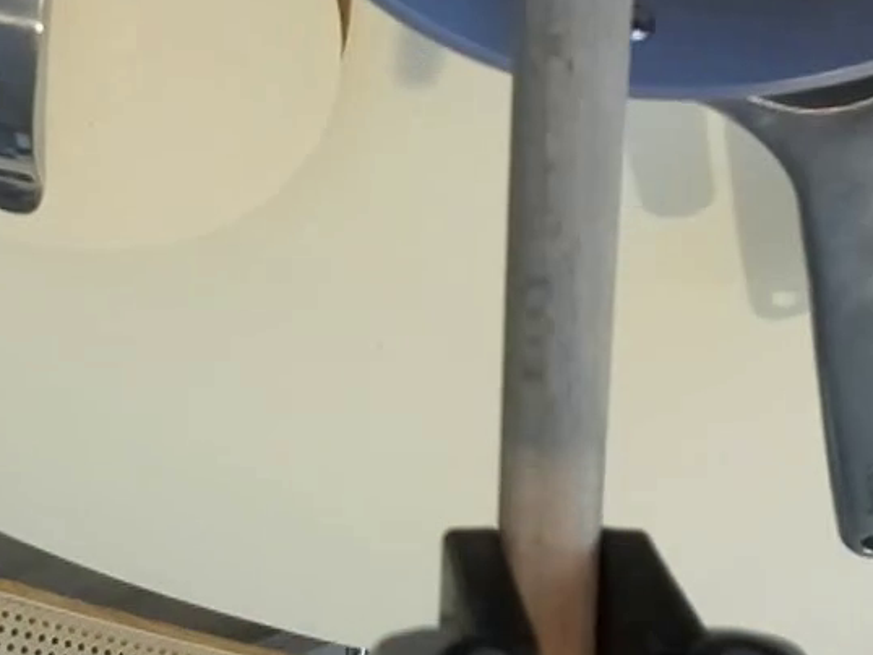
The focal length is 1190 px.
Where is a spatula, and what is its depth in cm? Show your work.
Position in the image: (570, 252)
Edges: (505, 311), (613, 318)
Size in the image = √((613 − 505)² + (318 − 311)²) = 108 px
Actual size ≈ 1.3 cm
Depth = focal length × actual size ÷ size in the image = 1190 × 1.3 ÷ 108 = 14.3 cm
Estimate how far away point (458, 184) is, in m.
0.441
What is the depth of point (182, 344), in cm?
52.7
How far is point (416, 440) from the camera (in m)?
0.583
